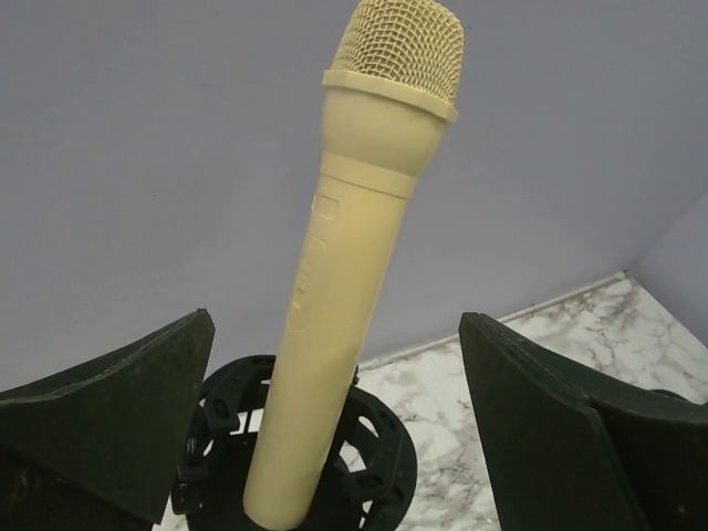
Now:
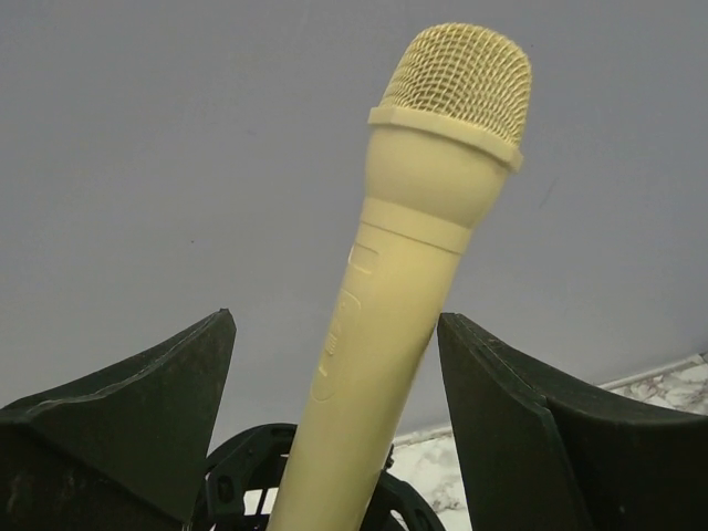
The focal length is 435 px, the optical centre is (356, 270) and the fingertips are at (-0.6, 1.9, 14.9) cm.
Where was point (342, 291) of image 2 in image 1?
[308, 236]
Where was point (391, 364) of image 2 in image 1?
[351, 298]
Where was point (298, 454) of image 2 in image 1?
[278, 381]
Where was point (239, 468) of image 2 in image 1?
[230, 392]
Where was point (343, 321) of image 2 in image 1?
[311, 261]
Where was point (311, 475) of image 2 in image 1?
[291, 399]
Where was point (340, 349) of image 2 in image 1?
[310, 285]
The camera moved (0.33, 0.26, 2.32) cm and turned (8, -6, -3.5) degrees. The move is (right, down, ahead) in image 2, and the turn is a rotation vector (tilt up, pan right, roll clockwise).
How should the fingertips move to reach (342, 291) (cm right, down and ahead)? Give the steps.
Same point in image 1: (308, 236)
Lens distortion: small, but there's too little parallax to triangulate reliably
Estimated depth ≈ 13.5 cm
Right of the camera = (x − centre x) × depth ÷ focal length = (342 − 356) × 13.5 ÷ 435 = -0.4 cm
Down from the camera = (y − centre y) × depth ÷ focal length = (291 − 270) × 13.5 ÷ 435 = 0.7 cm
Offset = (right, down, depth) − fingertips = (-0.4, 0.7, 13.5) − (-0.6, 1.9, 14.9) = (0.2, -1.2, -1.4) cm
Between the fingers? no
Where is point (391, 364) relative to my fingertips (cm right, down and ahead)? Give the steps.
Same point in image 1: (351, 298)
Lens distortion: small
With the camera's turn undone = (351, 298) rotated by (-8, 6, 3.5) degrees = (393, 361)
Disparity in y = 361 − 364 = -3 px, too small to triangulate
Estimated depth ≈ 13.1 cm
Right of the camera = (x − centre x) × depth ÷ focal length = (391 − 356) × 13.1 ÷ 435 = 1.1 cm
Down from the camera = (y − centre y) × depth ÷ focal length = (364 − 270) × 13.1 ÷ 435 = 2.8 cm
Offset = (right, down, depth) − fingertips = (1.1, 2.8, 13.1) − (-0.6, 1.9, 14.9) = (1.7, 0.9, -1.8) cm
Between the fingers? yes
